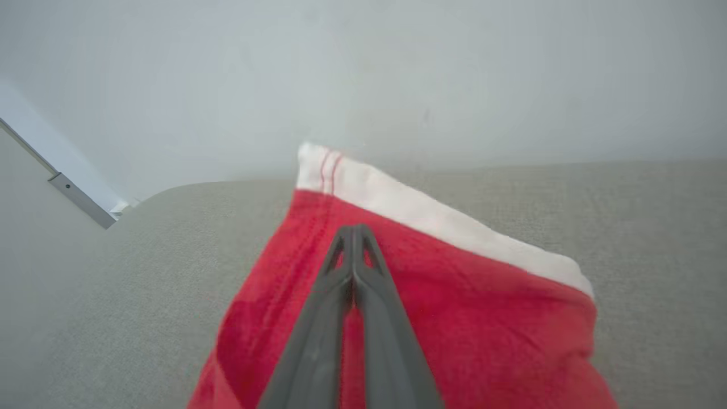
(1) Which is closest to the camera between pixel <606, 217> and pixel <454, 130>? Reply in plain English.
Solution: Comparing pixel <606, 217> and pixel <454, 130>, the smaller distance from the camera belongs to pixel <606, 217>.
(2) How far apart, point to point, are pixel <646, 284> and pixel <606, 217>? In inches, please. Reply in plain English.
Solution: Straight-line distance, pixel <646, 284> to pixel <606, 217>: 2.2 inches.
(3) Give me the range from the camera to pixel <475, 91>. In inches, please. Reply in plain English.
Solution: From the lens, pixel <475, 91> is about 12.9 inches away.
